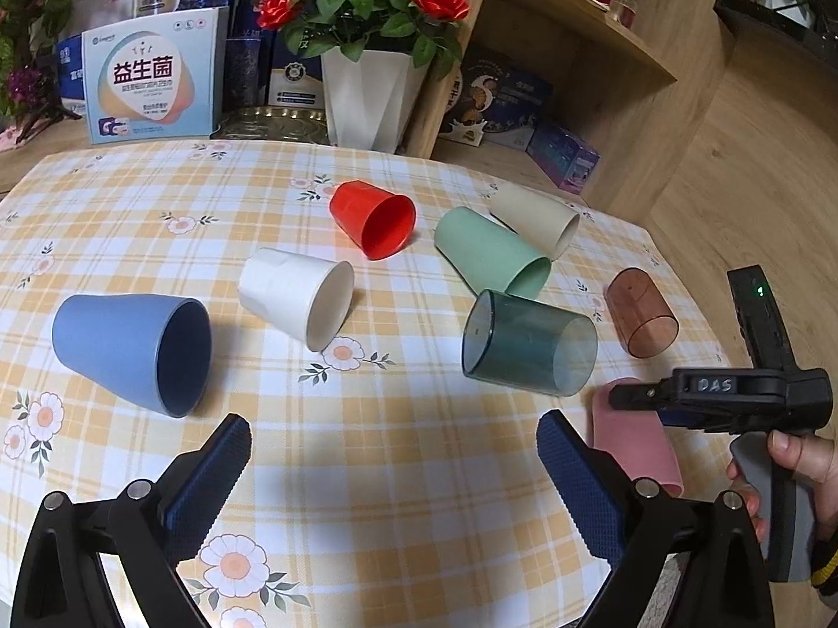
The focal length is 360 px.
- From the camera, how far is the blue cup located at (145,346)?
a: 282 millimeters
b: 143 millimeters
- b
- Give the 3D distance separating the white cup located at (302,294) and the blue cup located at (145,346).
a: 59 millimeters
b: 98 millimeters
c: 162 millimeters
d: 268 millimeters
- b
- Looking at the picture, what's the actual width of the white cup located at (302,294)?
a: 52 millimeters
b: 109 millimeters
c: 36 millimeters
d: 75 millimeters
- a
